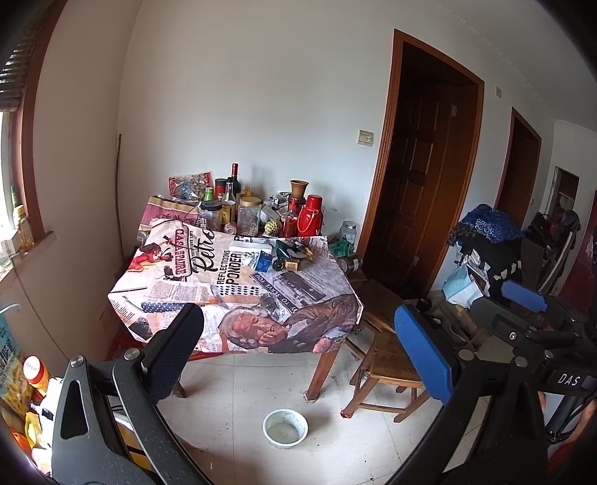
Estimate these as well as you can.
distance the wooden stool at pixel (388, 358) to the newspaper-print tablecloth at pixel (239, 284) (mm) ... 649
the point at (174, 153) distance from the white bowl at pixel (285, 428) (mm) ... 1498
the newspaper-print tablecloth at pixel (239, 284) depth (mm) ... 677
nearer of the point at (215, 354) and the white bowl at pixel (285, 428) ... white bowl at pixel (285, 428)
